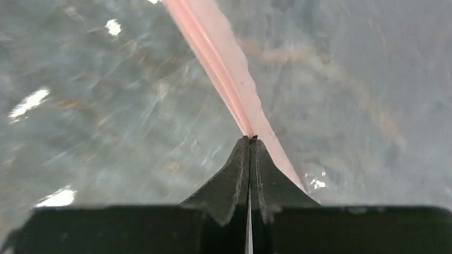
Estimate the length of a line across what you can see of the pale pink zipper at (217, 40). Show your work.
Real size ~ 2.2 cm
Edges: (195, 54), (232, 32)
Size in the image = sqrt((232 - 195)**2 + (54 - 32)**2) = 43 px
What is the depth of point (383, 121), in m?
0.189
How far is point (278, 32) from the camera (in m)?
0.160
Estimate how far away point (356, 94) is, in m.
0.180
